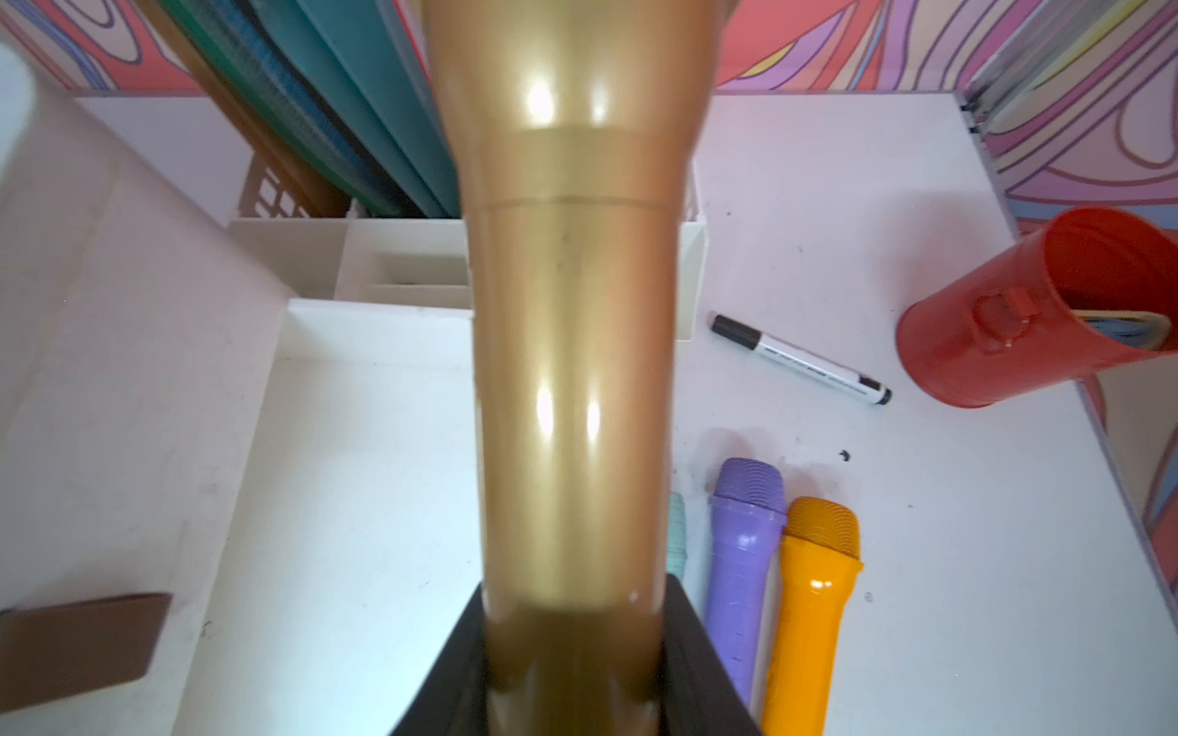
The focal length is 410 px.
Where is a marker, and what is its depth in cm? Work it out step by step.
Location: (767, 346)
Opposite edges: (712, 322), (890, 398)
Span in the image = √((890 - 712)² + (398 - 322)²) = 194 px
Physical span ≈ 14.8 cm
Depth = focal length × physical span / span in the image = 410 × 14.8 / 194 = 31.3 cm
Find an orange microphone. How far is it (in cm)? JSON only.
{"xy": [819, 543], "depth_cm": 26.3}
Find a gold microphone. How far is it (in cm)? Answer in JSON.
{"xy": [570, 85], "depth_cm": 5.0}
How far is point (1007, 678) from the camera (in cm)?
28.0
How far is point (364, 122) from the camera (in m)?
0.224
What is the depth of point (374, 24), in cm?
19.9
